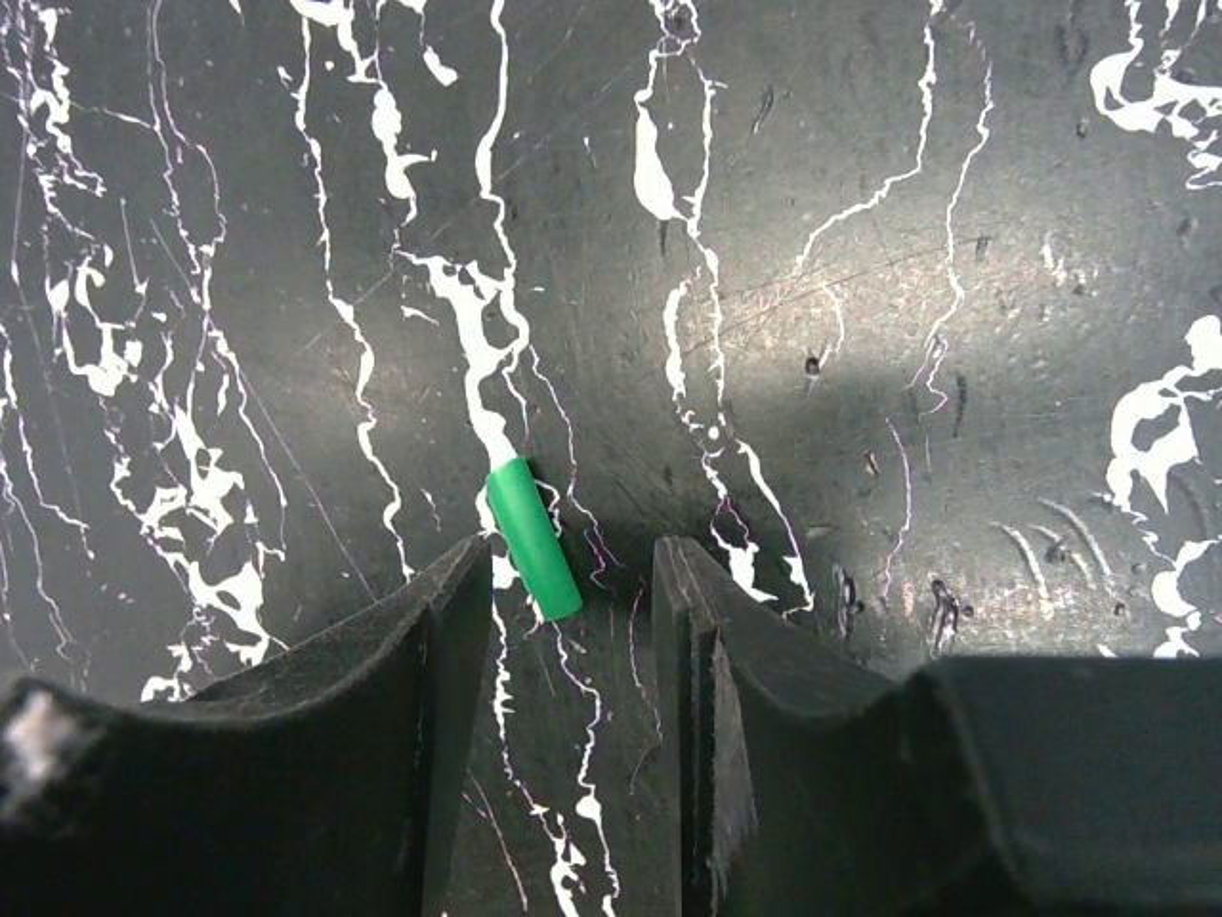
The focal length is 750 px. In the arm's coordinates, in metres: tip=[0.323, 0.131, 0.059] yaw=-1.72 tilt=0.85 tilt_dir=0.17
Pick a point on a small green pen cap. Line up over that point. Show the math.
Small green pen cap: at (524, 520)
Where the gripper would land: (632, 517)
Offset right in the picture ≈ -0.025 m
Offset up in the picture ≈ -0.001 m
Picture right, in the arm's axes = (cos(yaw), sin(yaw)) = (cos(-1.72), sin(-1.72)) = (-0.149, -0.989)
Picture up, in the arm's axes = (-sin(yaw), cos(yaw)) = (0.989, -0.149)
Move = offset right · picture right + offset up · picture up = -0.025 · (-0.149, -0.989) + (-0.001) · (0.989, -0.149) = (0.003, 0.025) m
Goal = tip + move = (0.323, 0.131) + (0.003, 0.025) = (0.326, 0.156) m
Length of the move = √(0.003² + 0.025²) = 0.025 m
Lined up before moving (within 0.02 m)? 0.025 ≥ 0.02, so no
